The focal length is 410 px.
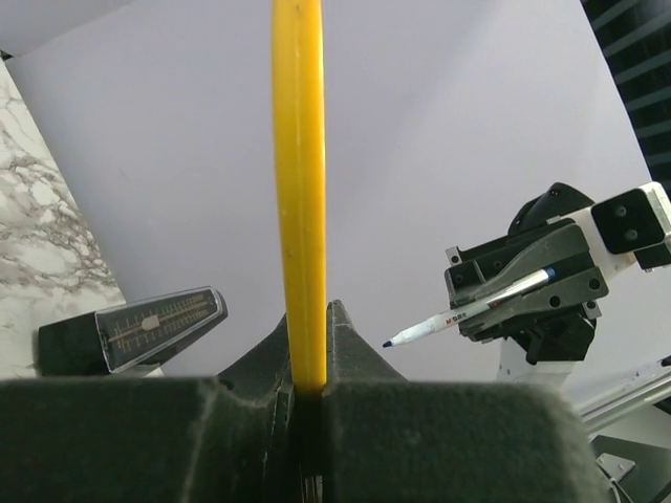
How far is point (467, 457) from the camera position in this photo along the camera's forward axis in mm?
31

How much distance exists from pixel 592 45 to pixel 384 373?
2.928 feet

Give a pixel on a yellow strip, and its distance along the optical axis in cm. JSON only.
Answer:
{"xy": [299, 189], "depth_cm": 6.4}

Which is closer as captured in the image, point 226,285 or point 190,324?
point 190,324

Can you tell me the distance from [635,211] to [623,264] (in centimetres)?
4.3

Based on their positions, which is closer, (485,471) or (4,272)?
(485,471)

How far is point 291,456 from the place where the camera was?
7.0 centimetres

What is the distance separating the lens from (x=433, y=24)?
2.382 feet

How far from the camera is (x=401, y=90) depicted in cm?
73.3

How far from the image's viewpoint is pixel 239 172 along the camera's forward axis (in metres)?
0.744

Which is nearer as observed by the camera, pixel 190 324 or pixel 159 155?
pixel 190 324

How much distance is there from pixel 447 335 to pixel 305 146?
0.768 m

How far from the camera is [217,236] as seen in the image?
75.0 centimetres

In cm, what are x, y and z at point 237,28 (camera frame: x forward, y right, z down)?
(72.8, -18.0, -40.7)

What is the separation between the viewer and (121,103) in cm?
72.6

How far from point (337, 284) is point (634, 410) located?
611 millimetres

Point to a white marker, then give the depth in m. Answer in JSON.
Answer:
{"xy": [472, 314], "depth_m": 0.259}

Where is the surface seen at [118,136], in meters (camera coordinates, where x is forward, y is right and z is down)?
(0.728, -0.392, -0.214)

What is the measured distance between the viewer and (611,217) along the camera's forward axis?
295 millimetres
